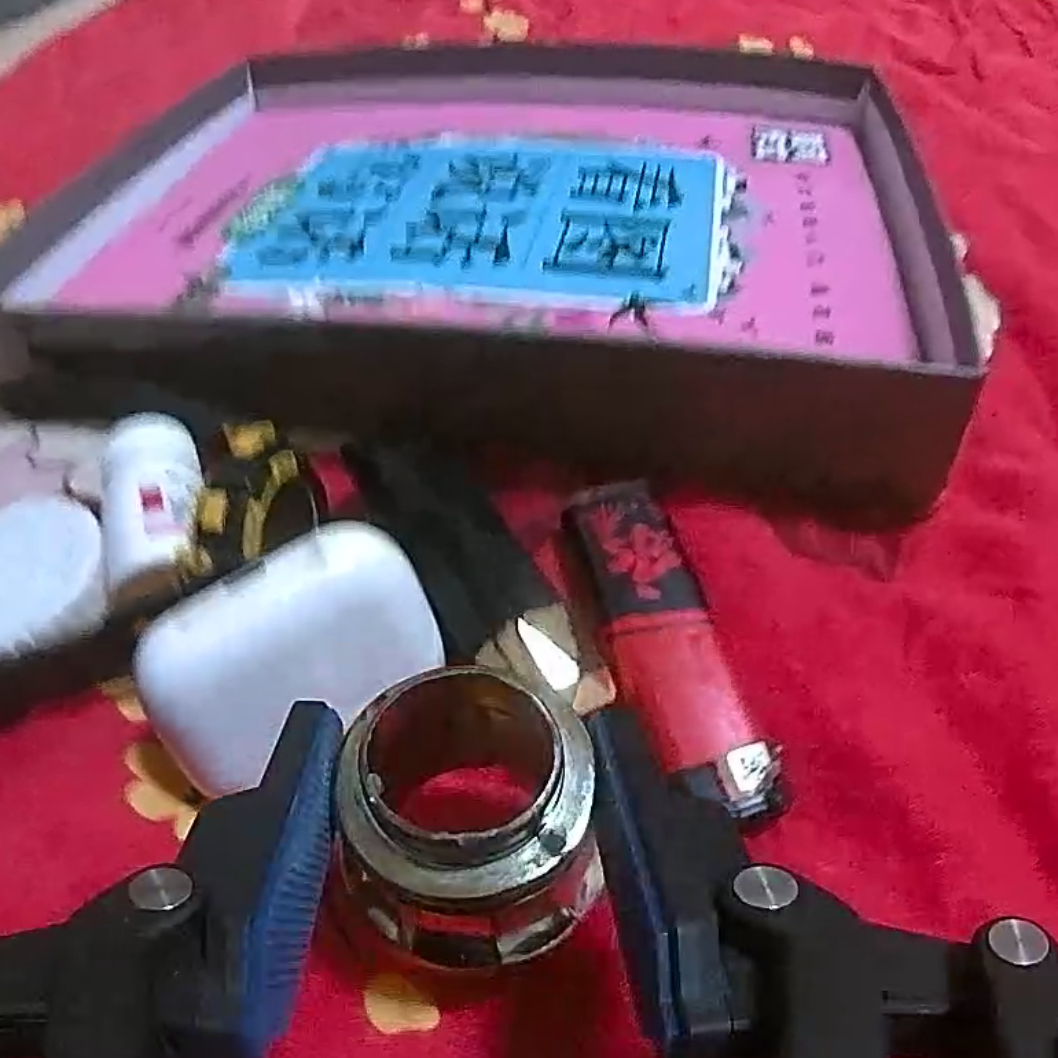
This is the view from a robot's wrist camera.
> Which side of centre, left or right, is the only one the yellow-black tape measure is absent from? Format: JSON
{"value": "right"}
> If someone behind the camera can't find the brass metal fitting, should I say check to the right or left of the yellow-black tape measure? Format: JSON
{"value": "right"}
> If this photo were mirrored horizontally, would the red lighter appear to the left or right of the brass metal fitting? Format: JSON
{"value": "left"}
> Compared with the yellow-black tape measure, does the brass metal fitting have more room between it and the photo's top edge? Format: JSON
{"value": "yes"}
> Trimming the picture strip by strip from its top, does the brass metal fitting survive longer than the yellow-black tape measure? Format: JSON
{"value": "yes"}
